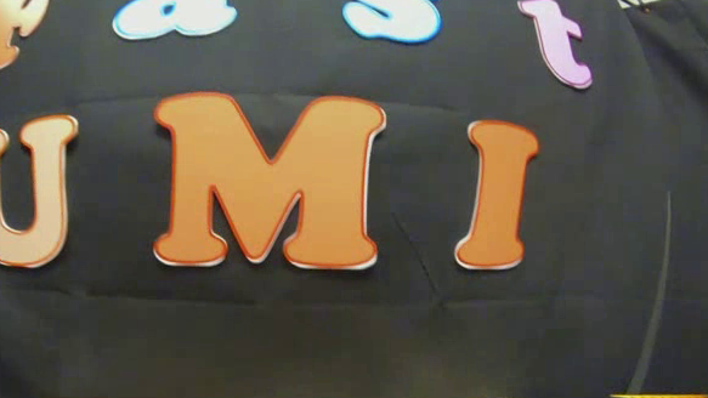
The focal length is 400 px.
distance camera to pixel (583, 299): 0.723 m
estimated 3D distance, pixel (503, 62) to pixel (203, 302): 0.763 m
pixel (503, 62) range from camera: 0.696 m
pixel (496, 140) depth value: 0.682 m
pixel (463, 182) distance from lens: 0.671 m
